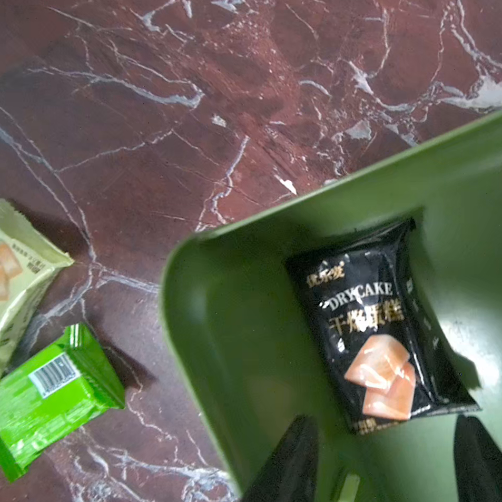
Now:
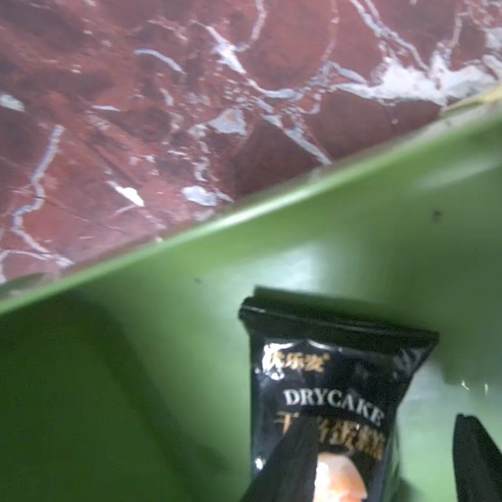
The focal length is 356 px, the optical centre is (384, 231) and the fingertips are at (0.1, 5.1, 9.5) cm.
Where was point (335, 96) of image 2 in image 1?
[440, 107]
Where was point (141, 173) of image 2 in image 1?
[297, 169]
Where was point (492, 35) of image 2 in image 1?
out of view
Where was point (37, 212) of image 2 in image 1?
[227, 197]
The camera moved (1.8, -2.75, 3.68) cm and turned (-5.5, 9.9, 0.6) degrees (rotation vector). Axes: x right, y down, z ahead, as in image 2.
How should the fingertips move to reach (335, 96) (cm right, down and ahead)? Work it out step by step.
Same point in image 1: (440, 107)
Lens distortion: small
With the camera's turn undone = (440, 107) rotated by (5.5, -9.9, -0.6) degrees = (377, 69)
Parallax in x = 377 - 335 = 42 px
Pixels from centre = 377 - 384 = -7 px
Depth = (focal length · move right - pixels from centre · move ahead) / parallax = (356 · 1.8 - (-7) · 3.68) / 42 = (640.8 - (-25.76)) / 42 = 666.56 / 42 = 15.9 cm
Right of the camera ≈ -2.2 cm
Down from the camera ≈ -5.6 cm
From the fingertips = (right, down, depth) - fingertips = (-2.2, -5.6, 15.9) - (0.1, 5.1, 9.5) = (-2.3, -10.7, 6.4) cm
Would the fingertips close on that exact spot? no
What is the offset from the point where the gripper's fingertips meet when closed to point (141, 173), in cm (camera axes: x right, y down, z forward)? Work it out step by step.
Same point in image 1: (297, 169)
Lens distortion: small
With the camera's turn undone = (297, 169) rotated by (5.5, -9.9, -0.6) degrees = (224, 129)
Parallax in x = 224 - 141 = 83 px
Pixels from centre = 224 - 384 = -160 px
Depth = (focal length · move right - pixels from centre · move ahead) / parallax = (356 · 1.8 - (-160) · 3.68) / 83 = (640.8 - (-588.8)) / 83 = 1229.6 / 83 = 14.8 cm
Right of the camera = (x - centre x) · depth / focal length = (141 - 384) · 14.8 / 356 = -10.1 cm
Down from the camera = (y - centre y) · depth / focal length = (173 - 231) · 14.8 / 356 = -2.4 cm
From the fingertips = (right, down, depth) - fingertips = (-10.1, -2.4, 14.8) - (0.1, 5.1, 9.5) = (-10.2, -7.5, 5.3) cm
Would the fingertips close on that exact spot? no
